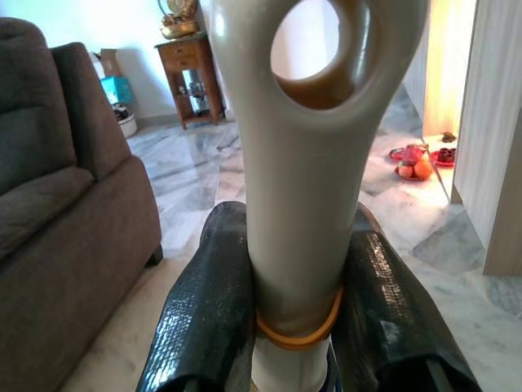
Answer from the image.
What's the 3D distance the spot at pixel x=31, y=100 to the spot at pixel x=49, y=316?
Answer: 54.9 cm.
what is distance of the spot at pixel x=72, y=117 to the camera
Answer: 95.5 cm.
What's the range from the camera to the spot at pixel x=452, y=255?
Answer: 110.6 cm.
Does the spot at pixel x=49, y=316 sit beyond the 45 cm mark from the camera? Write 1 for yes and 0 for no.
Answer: 1
